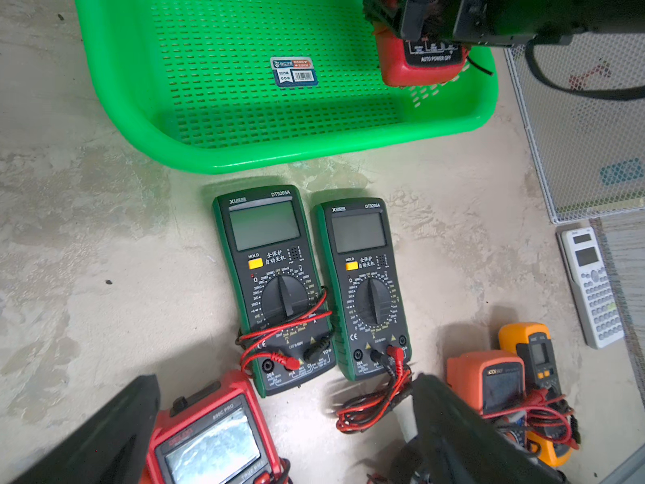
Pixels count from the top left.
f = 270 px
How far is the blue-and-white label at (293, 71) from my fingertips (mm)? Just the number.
312
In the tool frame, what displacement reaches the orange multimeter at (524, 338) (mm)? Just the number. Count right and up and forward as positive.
(274, -155, 169)
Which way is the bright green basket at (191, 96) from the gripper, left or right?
left
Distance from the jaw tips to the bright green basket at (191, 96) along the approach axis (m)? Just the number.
0.235
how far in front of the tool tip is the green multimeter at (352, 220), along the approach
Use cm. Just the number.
19.7
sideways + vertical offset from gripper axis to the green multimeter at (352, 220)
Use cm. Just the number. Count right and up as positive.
(6.5, -2.6)
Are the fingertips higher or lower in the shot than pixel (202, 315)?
lower
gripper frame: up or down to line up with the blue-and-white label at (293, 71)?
up
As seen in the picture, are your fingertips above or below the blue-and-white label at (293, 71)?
below
